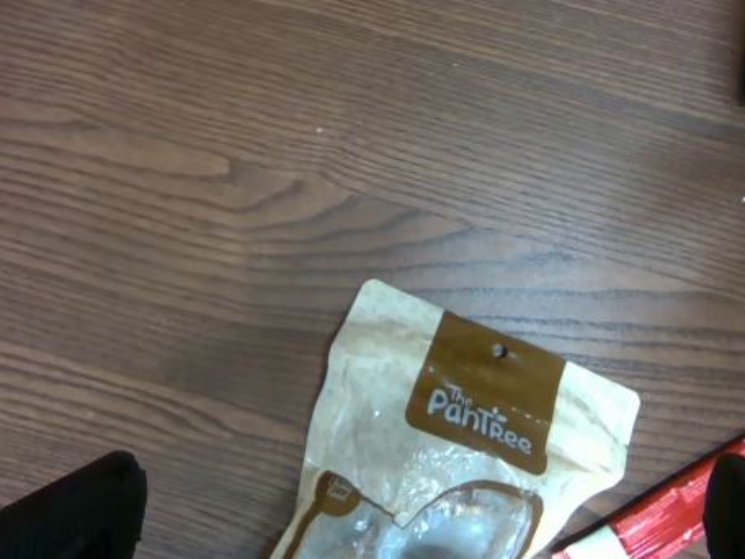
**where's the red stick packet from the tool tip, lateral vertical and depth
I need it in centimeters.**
right by 11.6 cm / down by 15.2 cm / forward by 11.6 cm

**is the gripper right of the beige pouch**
no

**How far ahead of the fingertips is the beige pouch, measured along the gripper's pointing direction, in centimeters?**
approximately 12.2 cm

